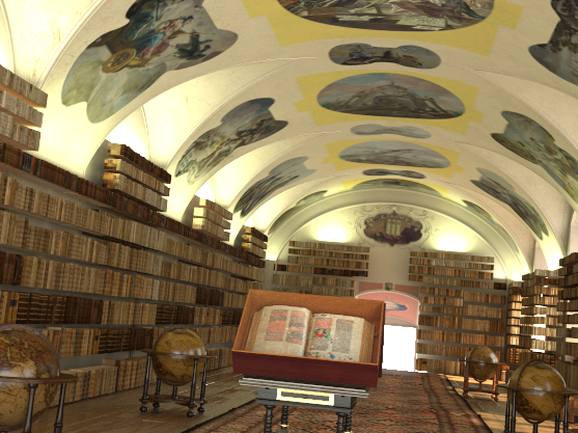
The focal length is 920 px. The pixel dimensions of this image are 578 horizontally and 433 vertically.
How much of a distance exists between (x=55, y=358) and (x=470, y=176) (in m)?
24.3

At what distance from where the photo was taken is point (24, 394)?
8.57 m

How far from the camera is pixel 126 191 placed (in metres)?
18.7

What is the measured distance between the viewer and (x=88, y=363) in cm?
1926

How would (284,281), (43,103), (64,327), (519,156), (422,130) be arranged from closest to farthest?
1. (43,103)
2. (64,327)
3. (519,156)
4. (422,130)
5. (284,281)

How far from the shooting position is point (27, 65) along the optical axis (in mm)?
14506

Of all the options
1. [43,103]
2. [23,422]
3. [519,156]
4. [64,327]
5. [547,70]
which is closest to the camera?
[23,422]

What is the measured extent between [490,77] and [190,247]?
9318mm

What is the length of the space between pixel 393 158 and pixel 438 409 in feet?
44.1

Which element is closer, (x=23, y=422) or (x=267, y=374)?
(x=267, y=374)

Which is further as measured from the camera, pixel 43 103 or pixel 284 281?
pixel 284 281

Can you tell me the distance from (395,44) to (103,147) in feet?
21.1

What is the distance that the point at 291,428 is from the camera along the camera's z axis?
1463 cm

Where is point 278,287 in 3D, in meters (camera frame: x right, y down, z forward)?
(-0.44, 2.98, 39.35)

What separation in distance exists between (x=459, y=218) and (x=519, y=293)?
438 cm

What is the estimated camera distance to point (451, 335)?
37.4 meters

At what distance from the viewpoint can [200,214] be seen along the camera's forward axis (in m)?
26.0

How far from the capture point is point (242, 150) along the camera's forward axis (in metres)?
25.9

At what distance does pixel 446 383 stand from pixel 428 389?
4.06 metres

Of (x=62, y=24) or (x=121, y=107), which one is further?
(x=121, y=107)

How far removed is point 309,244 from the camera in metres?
38.6

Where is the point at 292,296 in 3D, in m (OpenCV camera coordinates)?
(0.03, 0.73, 8.48)

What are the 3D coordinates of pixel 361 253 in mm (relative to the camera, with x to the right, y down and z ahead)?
(3067, 1565, 39068)
